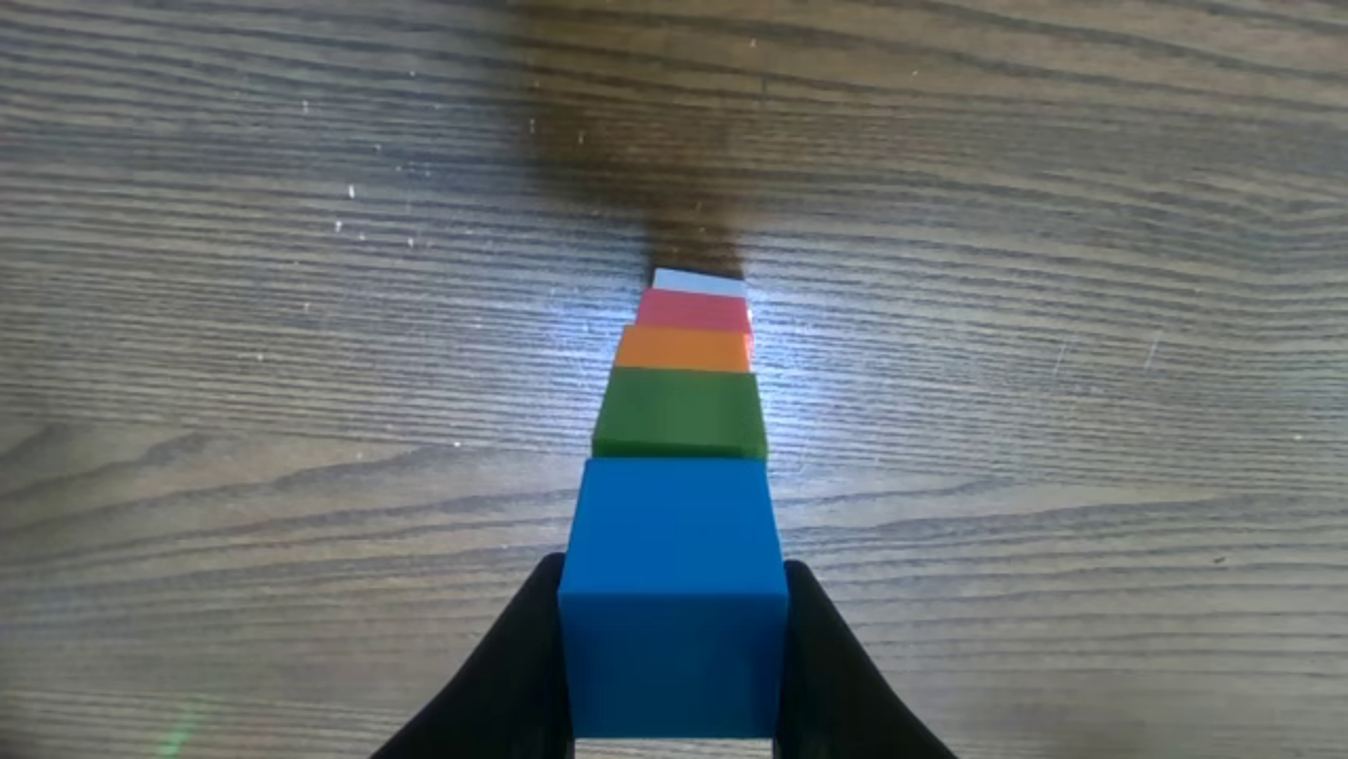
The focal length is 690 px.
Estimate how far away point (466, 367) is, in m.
0.211
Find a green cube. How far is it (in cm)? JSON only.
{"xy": [677, 412], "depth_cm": 11.0}
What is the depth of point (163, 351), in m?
0.212
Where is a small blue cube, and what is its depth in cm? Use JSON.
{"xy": [670, 597], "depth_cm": 7.6}
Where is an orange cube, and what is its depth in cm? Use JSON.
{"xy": [658, 346], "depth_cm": 13.4}
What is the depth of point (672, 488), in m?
0.092
